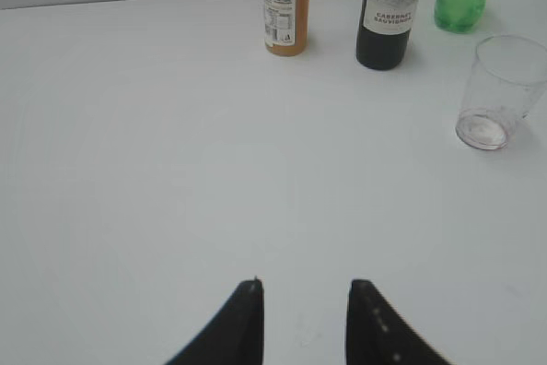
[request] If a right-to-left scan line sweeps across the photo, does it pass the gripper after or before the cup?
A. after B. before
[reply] A
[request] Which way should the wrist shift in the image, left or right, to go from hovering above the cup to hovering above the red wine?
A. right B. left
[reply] B
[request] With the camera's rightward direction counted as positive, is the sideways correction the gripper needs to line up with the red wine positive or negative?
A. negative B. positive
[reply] B
